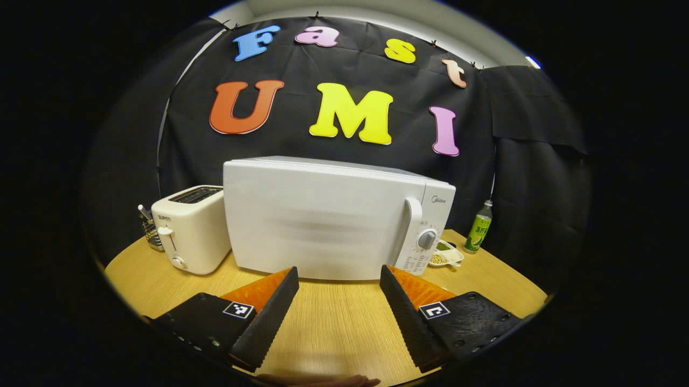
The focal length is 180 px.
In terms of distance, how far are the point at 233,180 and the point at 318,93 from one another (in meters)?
0.60

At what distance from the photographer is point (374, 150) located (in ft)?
2.29

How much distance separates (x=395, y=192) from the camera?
260 mm

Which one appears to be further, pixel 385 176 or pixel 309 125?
pixel 309 125

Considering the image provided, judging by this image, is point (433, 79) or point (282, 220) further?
point (433, 79)

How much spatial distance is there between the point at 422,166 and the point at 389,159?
0.17m

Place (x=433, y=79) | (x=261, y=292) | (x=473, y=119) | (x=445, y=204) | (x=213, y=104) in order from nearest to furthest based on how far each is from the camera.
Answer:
(x=261, y=292) < (x=445, y=204) < (x=213, y=104) < (x=433, y=79) < (x=473, y=119)

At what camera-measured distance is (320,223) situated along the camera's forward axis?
0.26 metres

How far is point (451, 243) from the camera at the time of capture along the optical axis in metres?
0.54

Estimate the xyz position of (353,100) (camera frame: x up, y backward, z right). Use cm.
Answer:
(47.0, -63.3, 5.0)

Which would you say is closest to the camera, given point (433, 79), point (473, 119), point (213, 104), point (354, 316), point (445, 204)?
point (354, 316)

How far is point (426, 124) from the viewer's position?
0.69 metres

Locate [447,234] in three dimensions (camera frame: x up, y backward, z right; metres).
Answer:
(-0.187, -0.628, 0.454)

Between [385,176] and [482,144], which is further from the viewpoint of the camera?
[482,144]

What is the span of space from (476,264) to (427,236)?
12.30 inches

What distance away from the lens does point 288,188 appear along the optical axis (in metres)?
0.24

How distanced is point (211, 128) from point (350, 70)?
678 mm

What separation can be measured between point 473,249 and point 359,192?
0.51m

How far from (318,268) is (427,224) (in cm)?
22.4

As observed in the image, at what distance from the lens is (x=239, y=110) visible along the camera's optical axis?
540mm

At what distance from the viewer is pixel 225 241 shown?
1.045 feet

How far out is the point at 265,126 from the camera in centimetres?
59.0

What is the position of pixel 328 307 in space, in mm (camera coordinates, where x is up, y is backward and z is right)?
(-221, -244, -24)
